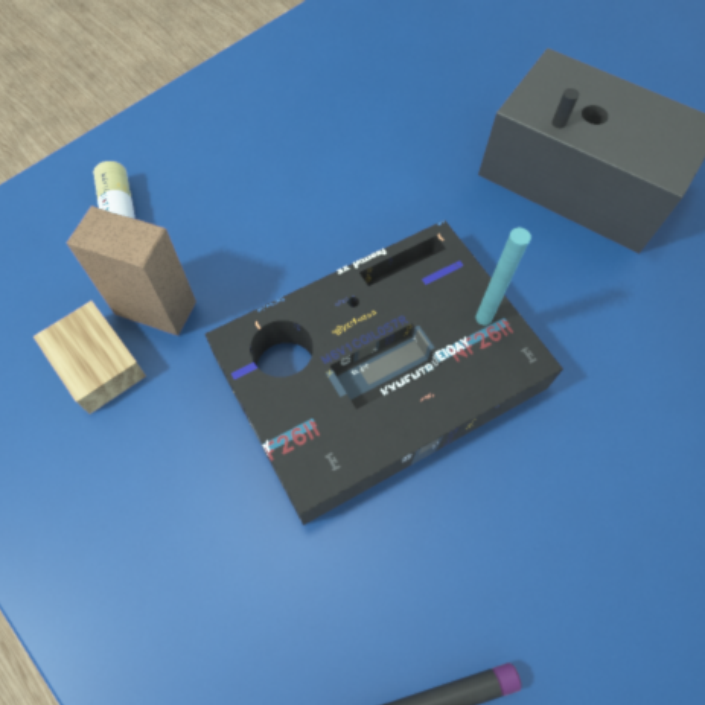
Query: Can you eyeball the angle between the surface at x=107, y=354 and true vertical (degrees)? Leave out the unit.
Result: 90
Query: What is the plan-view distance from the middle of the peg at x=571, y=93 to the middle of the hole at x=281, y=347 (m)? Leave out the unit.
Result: 0.185
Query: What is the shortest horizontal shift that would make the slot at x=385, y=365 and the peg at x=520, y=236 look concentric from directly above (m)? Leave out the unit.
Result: 0.054
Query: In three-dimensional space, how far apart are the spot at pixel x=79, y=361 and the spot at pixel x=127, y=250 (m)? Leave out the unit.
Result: 0.066
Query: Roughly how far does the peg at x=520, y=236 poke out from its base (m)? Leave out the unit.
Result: 0.064
